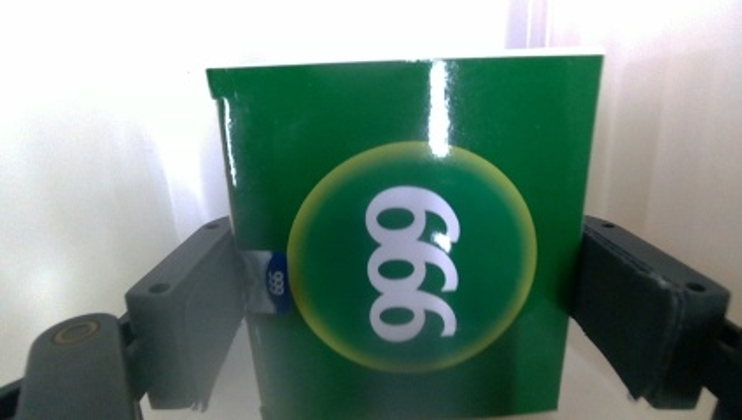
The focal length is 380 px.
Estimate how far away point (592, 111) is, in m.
0.073
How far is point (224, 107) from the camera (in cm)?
7.3
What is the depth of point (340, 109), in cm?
7.2
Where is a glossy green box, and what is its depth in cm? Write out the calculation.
Position in the image: (405, 161)
Edge pixels: (240, 246), (579, 233)
Size in pixels = √((579 - 240)² + (246 - 233)²) = 339 px
True size ≈ 7.2 cm
Distance = focal length × true size / size in pixels = 380 × 7.2 / 339 = 8.1 cm
